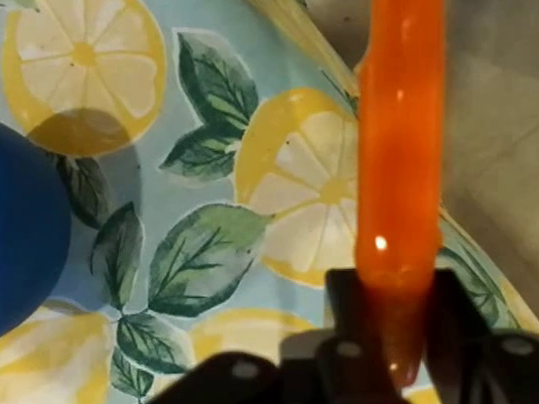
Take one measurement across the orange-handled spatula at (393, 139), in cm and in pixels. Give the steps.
Physical size ≈ 1.7 cm
Edges: (357, 139), (442, 140)
Size in the image = sqrt((442 - 357)^2 + (140 - 139)^2) = 85 px
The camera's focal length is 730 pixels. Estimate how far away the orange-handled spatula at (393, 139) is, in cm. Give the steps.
Depth = focal length * physical size / size in the image = 730 * 1.7 / 85 = 14.6 cm
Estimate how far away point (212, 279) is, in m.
0.30
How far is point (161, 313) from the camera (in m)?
0.31
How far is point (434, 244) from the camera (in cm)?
15.4
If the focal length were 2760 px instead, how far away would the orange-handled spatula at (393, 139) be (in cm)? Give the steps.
Depth = focal length * physical size / size in the image = 2760 * 1.7 / 85 = 55.2 cm
